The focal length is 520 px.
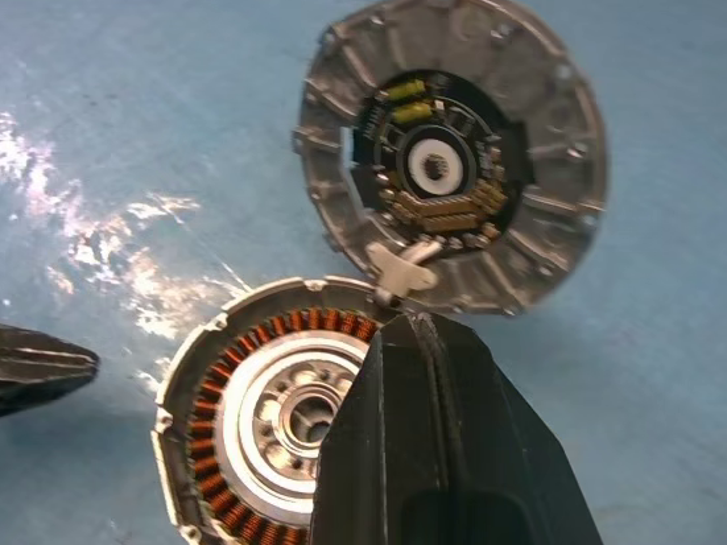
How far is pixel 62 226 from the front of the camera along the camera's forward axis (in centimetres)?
23.9

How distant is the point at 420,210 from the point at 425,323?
0.075 m

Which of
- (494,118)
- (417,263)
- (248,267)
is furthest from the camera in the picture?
(248,267)

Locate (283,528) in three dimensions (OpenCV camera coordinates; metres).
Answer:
(-0.023, 0.075, 0.151)

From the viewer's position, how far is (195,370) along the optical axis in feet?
0.576

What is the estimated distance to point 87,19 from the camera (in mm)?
314

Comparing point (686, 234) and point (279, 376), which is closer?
point (279, 376)

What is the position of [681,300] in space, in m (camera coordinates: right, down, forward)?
(0.131, 0.011, 0.216)

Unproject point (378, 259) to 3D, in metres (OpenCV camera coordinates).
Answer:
(0.005, -0.004, 0.173)

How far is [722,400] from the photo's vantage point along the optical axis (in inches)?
7.64

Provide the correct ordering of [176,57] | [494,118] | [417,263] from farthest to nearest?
[176,57] → [417,263] → [494,118]

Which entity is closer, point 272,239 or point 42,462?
point 42,462

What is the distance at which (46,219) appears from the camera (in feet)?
0.793

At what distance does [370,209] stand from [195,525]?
109mm

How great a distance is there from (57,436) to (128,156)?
0.137 meters

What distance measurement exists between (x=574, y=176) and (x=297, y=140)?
0.283 feet

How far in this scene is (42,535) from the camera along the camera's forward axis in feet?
0.580

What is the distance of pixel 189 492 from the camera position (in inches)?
6.11

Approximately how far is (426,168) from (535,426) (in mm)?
97

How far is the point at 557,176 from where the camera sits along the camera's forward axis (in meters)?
0.131

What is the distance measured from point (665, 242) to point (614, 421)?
0.089 metres

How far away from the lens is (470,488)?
0.060m

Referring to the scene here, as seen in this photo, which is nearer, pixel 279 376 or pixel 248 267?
pixel 279 376
